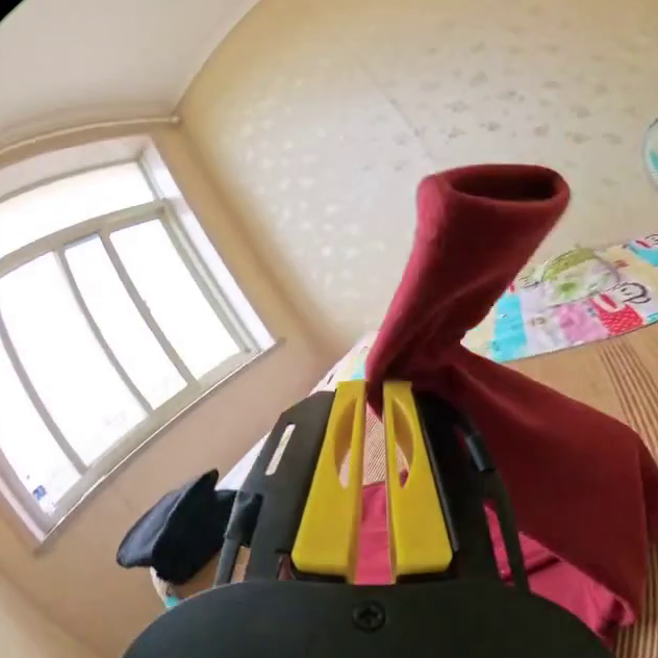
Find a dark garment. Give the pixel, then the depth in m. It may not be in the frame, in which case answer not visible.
column 177, row 523, 0.59m

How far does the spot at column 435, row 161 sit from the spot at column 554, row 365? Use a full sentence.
The real-world distance between the spot at column 554, row 365 and the spot at column 435, row 161 is approximately 1.21m.

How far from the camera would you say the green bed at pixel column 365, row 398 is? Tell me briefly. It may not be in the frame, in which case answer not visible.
not visible

